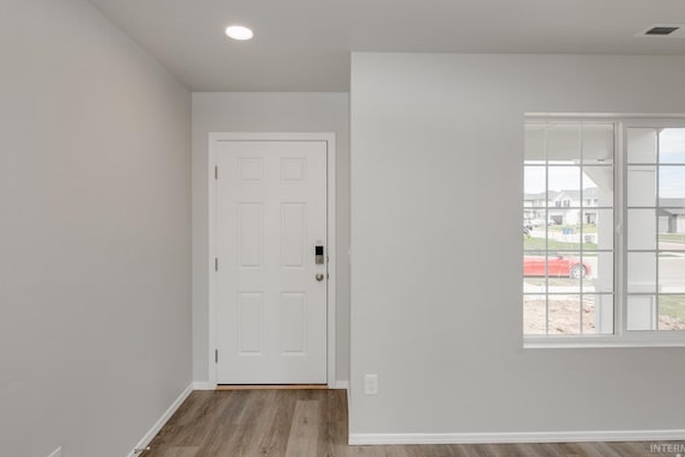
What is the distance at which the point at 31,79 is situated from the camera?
5.45 feet

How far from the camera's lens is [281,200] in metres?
3.50

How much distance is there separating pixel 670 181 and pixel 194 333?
3.70 m

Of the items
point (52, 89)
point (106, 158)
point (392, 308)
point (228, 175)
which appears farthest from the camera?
point (228, 175)

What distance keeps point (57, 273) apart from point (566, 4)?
104 inches

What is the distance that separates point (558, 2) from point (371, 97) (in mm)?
1092

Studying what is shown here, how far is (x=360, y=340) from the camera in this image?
2602 millimetres

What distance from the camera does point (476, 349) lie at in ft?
8.50

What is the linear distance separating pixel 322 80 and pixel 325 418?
246 cm

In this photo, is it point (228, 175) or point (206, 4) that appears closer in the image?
point (206, 4)

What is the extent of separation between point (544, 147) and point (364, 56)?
52.0 inches

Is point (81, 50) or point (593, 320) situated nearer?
point (81, 50)

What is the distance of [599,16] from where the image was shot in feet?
6.85

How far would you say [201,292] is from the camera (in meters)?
3.50

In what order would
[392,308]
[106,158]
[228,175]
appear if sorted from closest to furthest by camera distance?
1. [106,158]
2. [392,308]
3. [228,175]

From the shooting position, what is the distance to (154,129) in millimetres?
2776

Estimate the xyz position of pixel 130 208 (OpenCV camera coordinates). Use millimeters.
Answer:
(-1223, -113, 2448)

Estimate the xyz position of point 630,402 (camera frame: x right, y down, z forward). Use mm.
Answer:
(1842, 1112, 2582)

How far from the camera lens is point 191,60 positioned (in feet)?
9.05

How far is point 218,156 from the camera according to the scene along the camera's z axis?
11.5 feet

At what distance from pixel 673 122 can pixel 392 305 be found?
221 cm

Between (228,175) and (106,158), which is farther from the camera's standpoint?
(228,175)

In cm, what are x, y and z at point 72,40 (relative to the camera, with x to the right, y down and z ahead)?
(-121, -84, 191)
